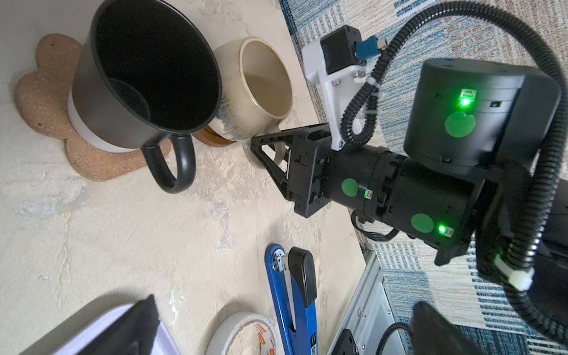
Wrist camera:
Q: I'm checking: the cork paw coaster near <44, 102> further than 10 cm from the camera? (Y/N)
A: Y.
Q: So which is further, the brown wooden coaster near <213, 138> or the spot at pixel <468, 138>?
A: The brown wooden coaster near <213, 138>.
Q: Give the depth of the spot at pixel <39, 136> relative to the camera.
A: Approx. 20.0 cm.
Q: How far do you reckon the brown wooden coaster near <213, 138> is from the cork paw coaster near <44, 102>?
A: Approx. 15.3 cm.
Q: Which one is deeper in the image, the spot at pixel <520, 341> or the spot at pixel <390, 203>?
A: The spot at pixel <520, 341>.
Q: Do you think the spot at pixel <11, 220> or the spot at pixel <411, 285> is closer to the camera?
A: The spot at pixel <11, 220>.
